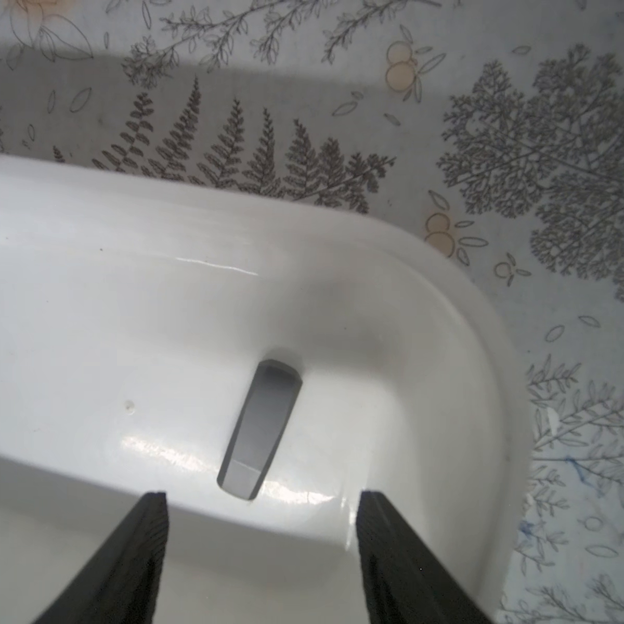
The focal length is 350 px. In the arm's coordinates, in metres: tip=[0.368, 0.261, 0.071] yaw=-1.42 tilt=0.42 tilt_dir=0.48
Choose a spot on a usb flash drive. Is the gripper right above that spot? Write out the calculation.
Usb flash drive: at (259, 429)
Spot straight below the gripper: (280, 437)
Error right in the picture: about -0.009 m
Error up in the picture: about 0.001 m
Picture right, in the arm's axes = (cos(yaw), sin(yaw)) = (cos(-1.42), sin(-1.42)) = (0.150, -0.989)
Picture up, in the arm's axes = (-sin(yaw), cos(yaw)) = (0.989, 0.150)
Move = error right * picture right + error up * picture up = -0.009 * (0.150, -0.989) + 0.001 * (0.989, 0.150) = (0.000, 0.009) m
Goal = tip + move = (0.368, 0.261) + (0.000, 0.009) = (0.368, 0.270) m
Distance to move = sqrt(0.000^2 + 0.009^2) = 0.009 m
Lined up (within 0.02 m)? 0.009 < 0.02, so yes
